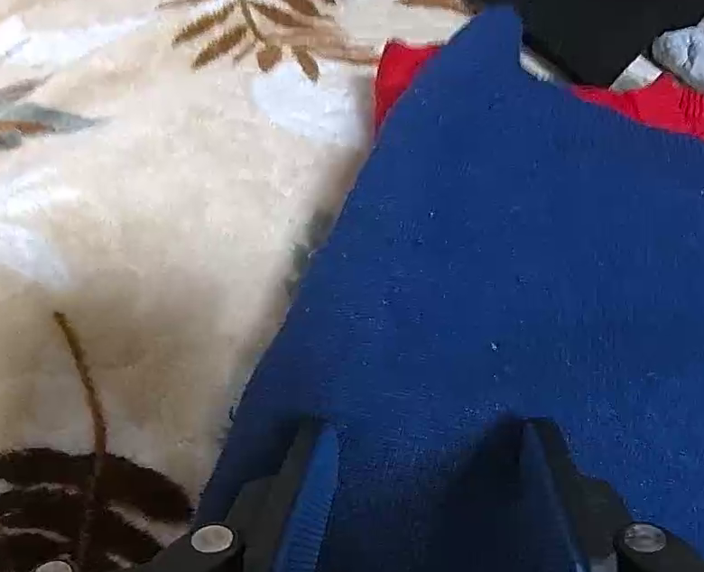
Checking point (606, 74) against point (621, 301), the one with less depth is point (621, 301).
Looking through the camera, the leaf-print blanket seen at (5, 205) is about 16.0 centimetres away.
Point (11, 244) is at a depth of 15.1 centimetres.
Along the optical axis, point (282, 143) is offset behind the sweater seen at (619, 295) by 6.2 centimetres.
